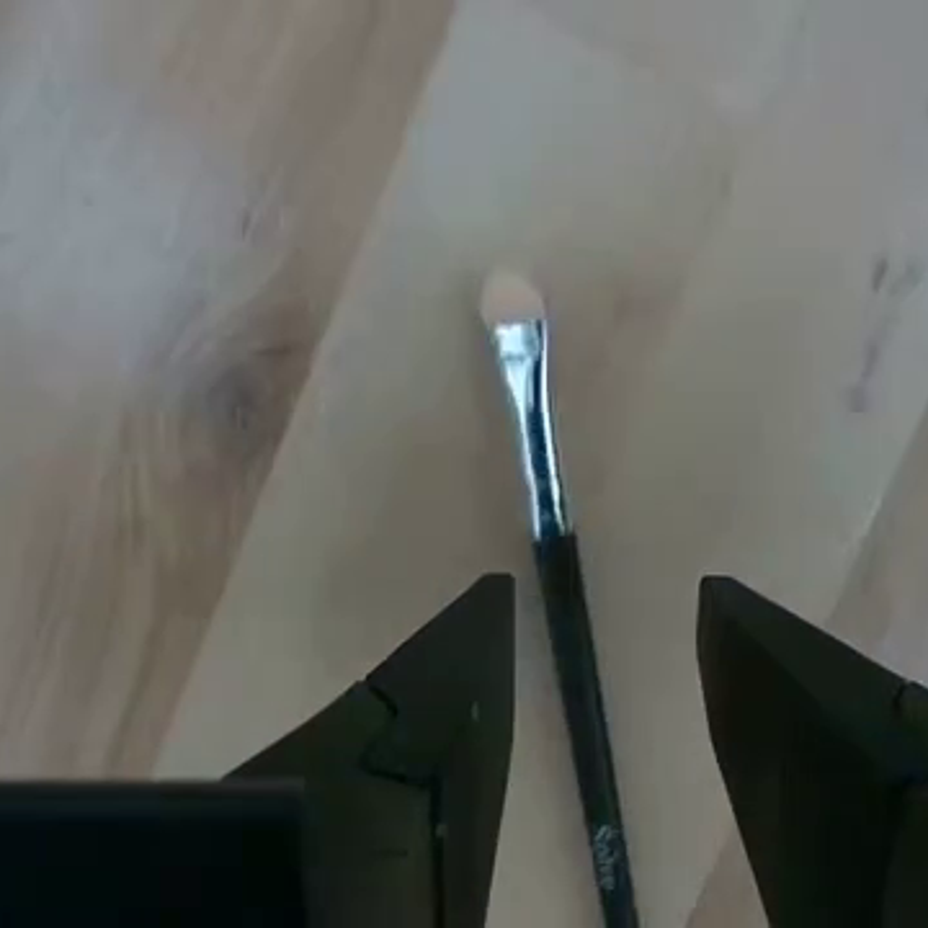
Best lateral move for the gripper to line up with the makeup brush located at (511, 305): left.
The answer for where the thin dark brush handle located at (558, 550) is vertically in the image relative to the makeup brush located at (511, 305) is down.
